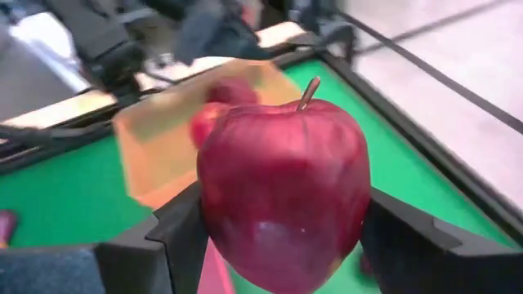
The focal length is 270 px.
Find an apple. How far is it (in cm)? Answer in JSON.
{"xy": [282, 192], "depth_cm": 7.5}
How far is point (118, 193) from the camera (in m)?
0.39
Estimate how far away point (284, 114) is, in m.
0.09
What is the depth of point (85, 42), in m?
0.38
